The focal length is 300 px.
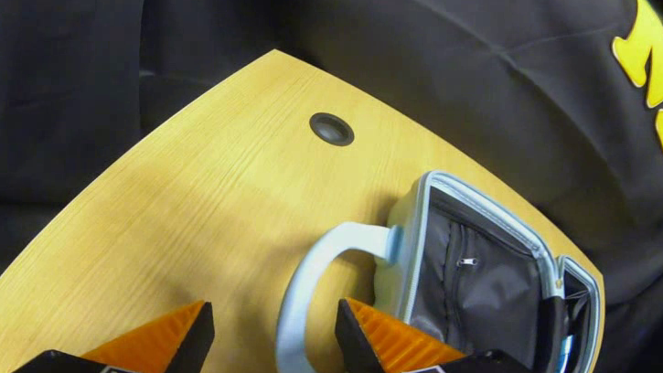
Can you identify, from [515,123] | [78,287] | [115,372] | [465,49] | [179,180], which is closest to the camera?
[115,372]

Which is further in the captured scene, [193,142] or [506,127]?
[506,127]

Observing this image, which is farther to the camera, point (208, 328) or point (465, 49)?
point (465, 49)

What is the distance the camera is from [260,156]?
0.251m

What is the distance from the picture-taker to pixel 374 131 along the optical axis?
36.0cm

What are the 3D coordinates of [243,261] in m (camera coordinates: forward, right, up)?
(0.189, -0.060, -0.059)

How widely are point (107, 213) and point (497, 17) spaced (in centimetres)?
48.2

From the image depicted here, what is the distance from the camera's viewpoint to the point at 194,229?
0.184m

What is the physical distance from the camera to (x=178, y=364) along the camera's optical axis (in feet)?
0.253

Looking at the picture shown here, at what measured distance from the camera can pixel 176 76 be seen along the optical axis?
0.419 meters

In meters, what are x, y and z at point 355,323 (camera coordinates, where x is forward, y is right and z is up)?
(0.116, 0.013, -0.068)

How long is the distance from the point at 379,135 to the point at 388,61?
12.4 cm

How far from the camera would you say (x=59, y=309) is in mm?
101

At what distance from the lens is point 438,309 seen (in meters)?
0.183

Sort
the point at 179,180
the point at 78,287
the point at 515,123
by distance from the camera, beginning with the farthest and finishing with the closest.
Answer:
the point at 515,123 → the point at 179,180 → the point at 78,287

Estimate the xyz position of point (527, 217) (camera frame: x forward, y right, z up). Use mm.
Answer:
(431, 354, -61)

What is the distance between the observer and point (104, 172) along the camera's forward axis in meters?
0.170

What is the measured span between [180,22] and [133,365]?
0.492 metres

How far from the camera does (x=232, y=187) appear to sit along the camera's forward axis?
0.720 feet

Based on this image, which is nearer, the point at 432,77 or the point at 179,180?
the point at 179,180

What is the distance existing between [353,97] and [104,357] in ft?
1.328

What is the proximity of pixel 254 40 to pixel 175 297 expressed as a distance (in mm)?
408

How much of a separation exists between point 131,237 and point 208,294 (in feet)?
0.226
